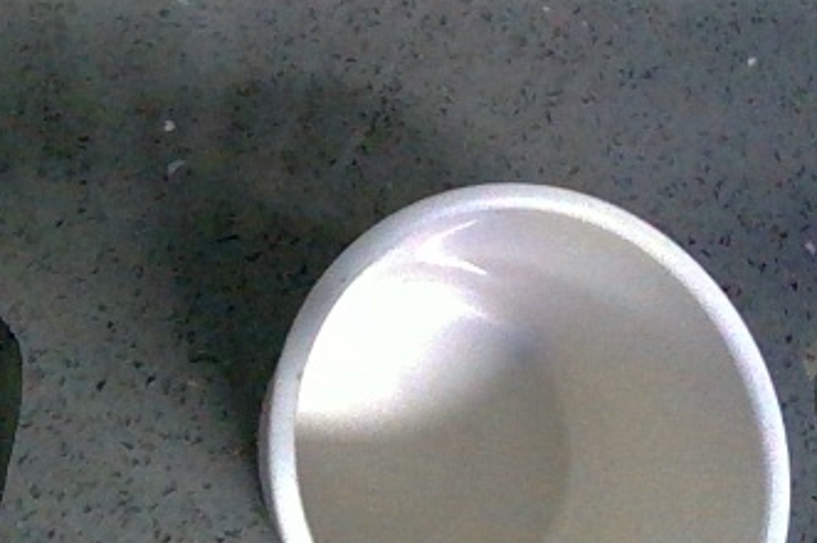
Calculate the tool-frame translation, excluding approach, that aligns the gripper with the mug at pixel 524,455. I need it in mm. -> 42 millimetres right and 120 millimetres down.
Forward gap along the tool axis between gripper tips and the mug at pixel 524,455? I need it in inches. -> 3.8 inches.
